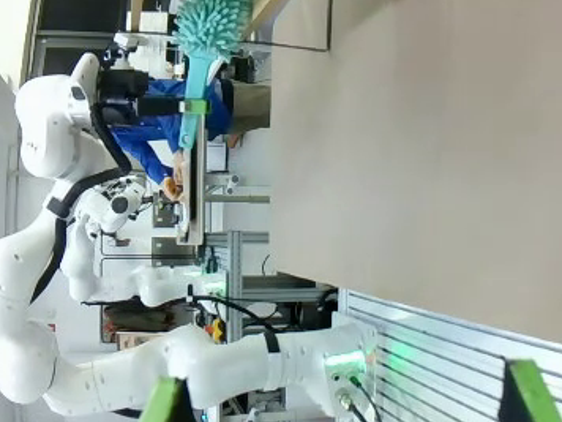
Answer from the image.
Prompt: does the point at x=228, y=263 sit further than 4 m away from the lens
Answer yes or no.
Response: No

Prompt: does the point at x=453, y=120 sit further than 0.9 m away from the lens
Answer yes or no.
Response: No

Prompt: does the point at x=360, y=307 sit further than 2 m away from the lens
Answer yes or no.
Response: No

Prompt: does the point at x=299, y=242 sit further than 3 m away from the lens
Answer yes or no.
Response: No

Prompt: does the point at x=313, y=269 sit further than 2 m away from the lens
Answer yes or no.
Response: No

